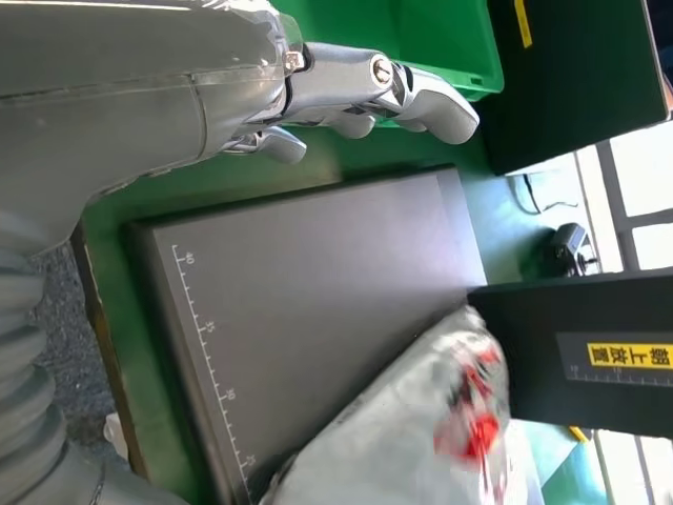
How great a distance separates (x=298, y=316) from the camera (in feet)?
1.047

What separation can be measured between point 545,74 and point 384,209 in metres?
0.255

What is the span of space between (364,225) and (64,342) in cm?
71.4

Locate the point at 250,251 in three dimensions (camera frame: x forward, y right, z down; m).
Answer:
(0.304, -0.056, 0.000)

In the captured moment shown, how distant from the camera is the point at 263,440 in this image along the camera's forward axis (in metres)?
0.287

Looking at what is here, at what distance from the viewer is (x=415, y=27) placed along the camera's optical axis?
0.478 m

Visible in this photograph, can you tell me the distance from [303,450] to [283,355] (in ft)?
0.210

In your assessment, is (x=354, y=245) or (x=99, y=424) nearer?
(x=354, y=245)

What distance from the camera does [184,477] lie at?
0.280 m

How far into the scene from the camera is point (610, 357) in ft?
1.179

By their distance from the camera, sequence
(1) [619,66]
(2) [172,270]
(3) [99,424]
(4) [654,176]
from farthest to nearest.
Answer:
(4) [654,176] > (3) [99,424] > (1) [619,66] > (2) [172,270]

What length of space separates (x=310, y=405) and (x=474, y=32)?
38.1 cm

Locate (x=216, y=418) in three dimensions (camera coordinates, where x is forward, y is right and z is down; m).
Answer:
(0.272, -0.071, 0.098)

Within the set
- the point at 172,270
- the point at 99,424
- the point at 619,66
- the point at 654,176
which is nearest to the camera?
the point at 172,270

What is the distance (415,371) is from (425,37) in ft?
1.126

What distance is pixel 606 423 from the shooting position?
0.373m

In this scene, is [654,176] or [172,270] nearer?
[172,270]

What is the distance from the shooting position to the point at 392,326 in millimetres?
377

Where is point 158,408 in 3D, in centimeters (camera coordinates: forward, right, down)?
(28.0, -10.8, 9.5)

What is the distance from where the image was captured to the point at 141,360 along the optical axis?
27.9 cm

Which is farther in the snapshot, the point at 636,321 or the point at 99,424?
the point at 99,424

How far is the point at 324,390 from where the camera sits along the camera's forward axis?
32.2 cm

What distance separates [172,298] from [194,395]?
5.8 centimetres
